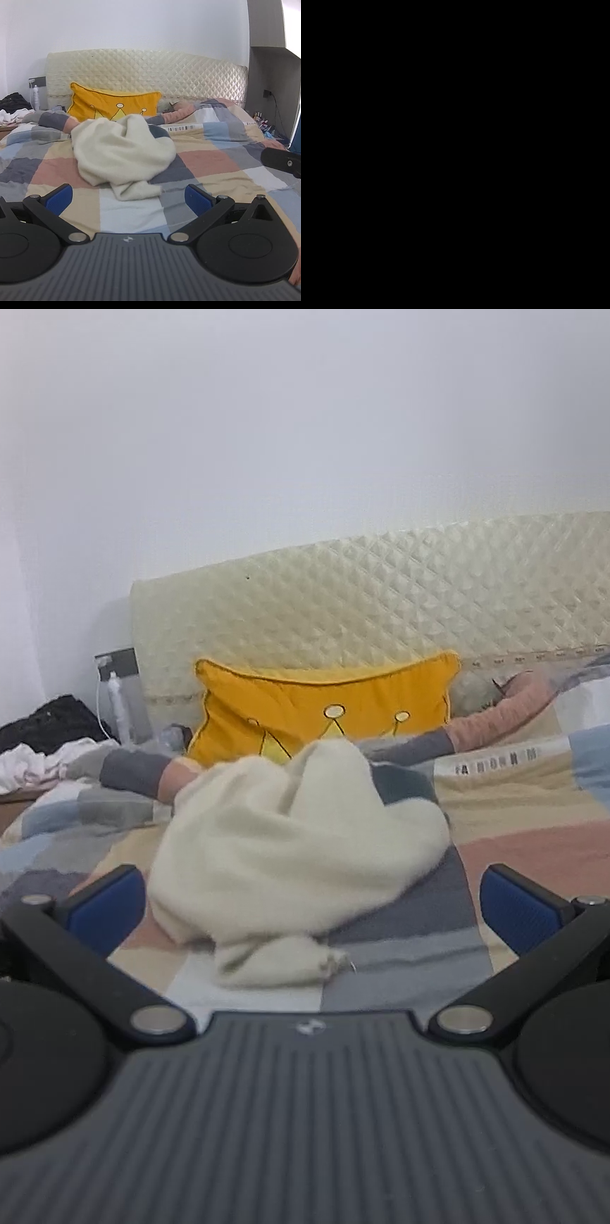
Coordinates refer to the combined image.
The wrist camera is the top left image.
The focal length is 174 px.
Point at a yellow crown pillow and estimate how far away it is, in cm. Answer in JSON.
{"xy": [113, 105], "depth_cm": 116.1}
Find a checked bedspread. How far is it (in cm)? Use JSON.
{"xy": [210, 162], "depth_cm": 66.6}
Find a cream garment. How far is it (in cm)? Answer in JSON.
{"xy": [122, 153], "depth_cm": 59.7}
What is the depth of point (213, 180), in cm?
55.2
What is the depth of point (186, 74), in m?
1.269
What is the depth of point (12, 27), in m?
1.062
